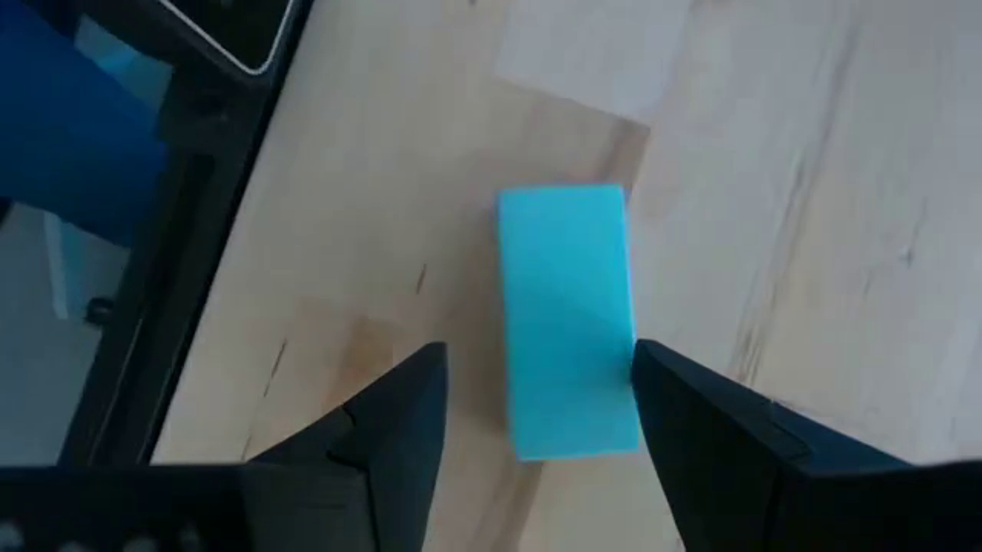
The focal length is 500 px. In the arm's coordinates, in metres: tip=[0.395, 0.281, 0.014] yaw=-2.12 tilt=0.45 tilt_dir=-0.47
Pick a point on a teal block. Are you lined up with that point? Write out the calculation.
Teal block: pixel (568, 321)
Going straight down, the gripper lands at: (549, 362)
Gap right in the picture ≈ 0.004 m
Gap up in the picture ≈ 0.009 m
Picture right, in the arm's axes = (cos(yaw), sin(yaw)) = (cos(-2.12), sin(-2.12)) = (-0.522, -0.853)
Picture up, in the arm's axes = (-sin(yaw), cos(yaw)) = (0.853, -0.522)
Move = gap right * picture right + gap up * picture up = 0.004 * (-0.522, -0.853) + 0.009 * (0.853, -0.522) = (0.006, -0.008) m
New position = tip + move = (0.395, 0.281) + (0.006, -0.008) = (0.401, 0.273) m
Distance to move = sqrt(0.006^2 + (-0.008)^2) = 0.010 m
Lined up (within 0.02 m)? 0.010 < 0.02, so yes
